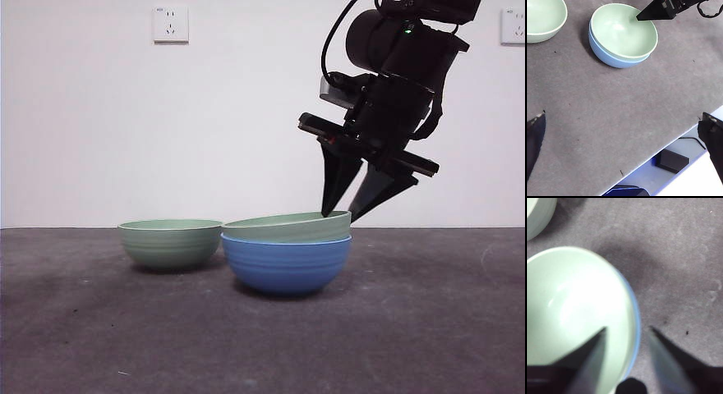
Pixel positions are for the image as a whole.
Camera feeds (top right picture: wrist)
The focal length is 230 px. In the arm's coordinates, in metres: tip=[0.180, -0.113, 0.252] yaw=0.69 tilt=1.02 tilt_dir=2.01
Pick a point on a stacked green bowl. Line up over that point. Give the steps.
Stacked green bowl: pixel (623, 32)
Spot straight below the gripper: (558, 191)
Gap right in the picture ≈ 0.090 m
Gap up in the picture ≈ 0.328 m
Picture right, in the arm's axes = (cos(yaw), sin(yaw)) = (cos(0.69), sin(0.69)) = (0.771, 0.637)
Picture up, in the arm's axes = (-sin(yaw), cos(yaw)) = (-0.637, 0.771)
Move = gap right × picture right + gap up × picture up = 0.090 × (0.771, 0.637) + 0.328 × (-0.637, 0.771) = (-0.140, 0.310) m
New position = tip + move = (0.180, -0.113) + (-0.140, 0.310) = (0.040, 0.197) m
Distance to move = √((-0.140)² + 0.310²) = 0.340 m
Lined up before moving (within 0.02 m)? 0.340 ≥ 0.02, so no
